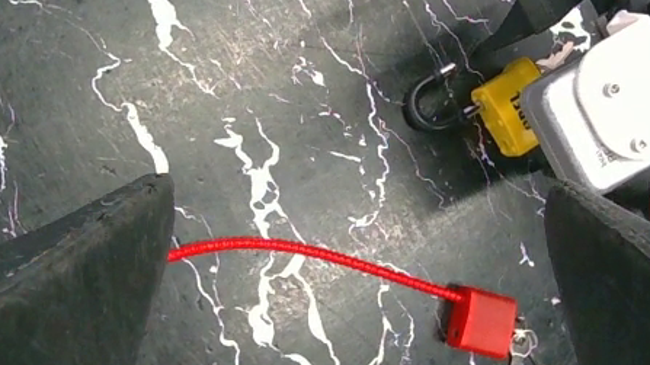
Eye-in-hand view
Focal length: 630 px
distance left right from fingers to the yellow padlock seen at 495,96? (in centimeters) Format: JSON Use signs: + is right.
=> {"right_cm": 7.4}
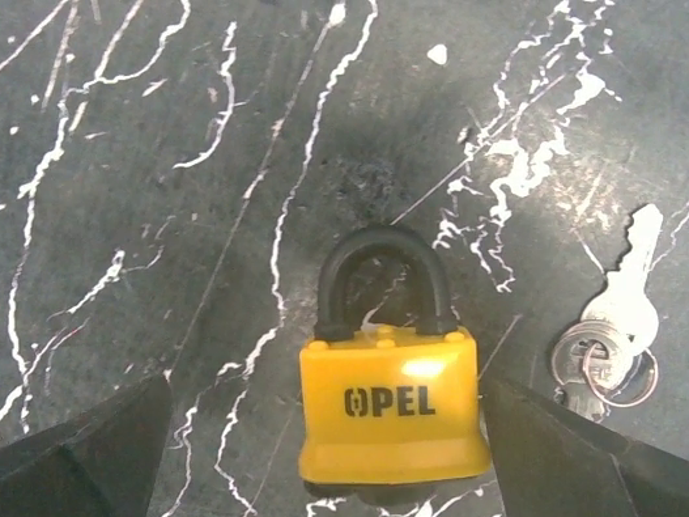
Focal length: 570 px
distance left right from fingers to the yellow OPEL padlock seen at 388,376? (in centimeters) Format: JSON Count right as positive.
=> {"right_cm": 1.5}
